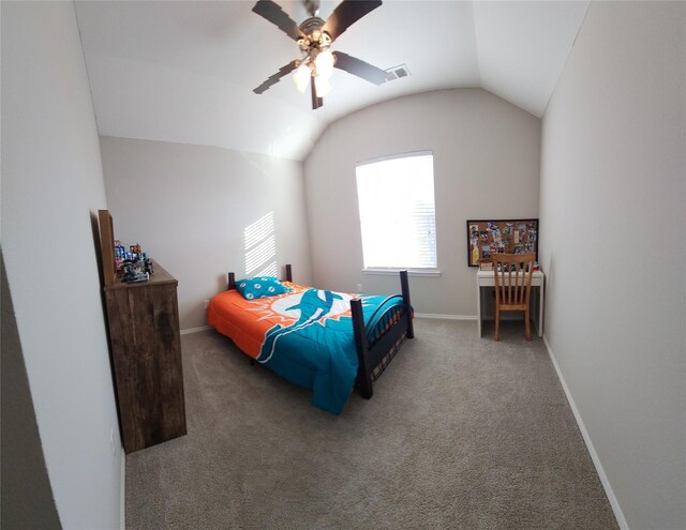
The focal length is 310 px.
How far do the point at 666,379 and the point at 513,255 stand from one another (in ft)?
7.39

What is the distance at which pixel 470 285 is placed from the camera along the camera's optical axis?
394 cm

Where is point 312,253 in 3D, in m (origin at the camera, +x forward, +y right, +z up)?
(5.25, -0.51, 0.20)

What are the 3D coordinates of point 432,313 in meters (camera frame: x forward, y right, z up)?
(4.17, 1.19, -0.64)

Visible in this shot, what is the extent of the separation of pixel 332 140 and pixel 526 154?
2.55 meters

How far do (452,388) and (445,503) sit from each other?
1.06 metres

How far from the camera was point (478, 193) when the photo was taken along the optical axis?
3.75 metres

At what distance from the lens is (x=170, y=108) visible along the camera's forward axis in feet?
10.7

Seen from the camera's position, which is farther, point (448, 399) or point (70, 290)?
point (448, 399)

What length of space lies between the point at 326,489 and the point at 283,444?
17.4 inches

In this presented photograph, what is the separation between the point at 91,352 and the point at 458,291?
12.2 ft

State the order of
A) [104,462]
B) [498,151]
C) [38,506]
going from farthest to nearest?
1. [498,151]
2. [104,462]
3. [38,506]

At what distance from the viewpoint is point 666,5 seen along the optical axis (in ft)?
3.29

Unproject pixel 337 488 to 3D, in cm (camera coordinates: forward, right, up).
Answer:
(163, -3, -116)

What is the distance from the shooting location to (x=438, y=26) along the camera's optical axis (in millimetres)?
2590

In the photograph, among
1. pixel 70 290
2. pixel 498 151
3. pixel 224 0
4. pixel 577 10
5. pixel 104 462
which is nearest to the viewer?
pixel 70 290

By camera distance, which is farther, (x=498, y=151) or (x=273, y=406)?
(x=498, y=151)

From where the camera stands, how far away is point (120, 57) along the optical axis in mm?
2561

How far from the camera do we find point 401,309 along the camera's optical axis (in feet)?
10.6

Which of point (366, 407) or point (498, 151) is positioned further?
point (498, 151)

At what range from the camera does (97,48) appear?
242 centimetres

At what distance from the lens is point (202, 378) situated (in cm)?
284

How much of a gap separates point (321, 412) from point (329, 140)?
379 centimetres
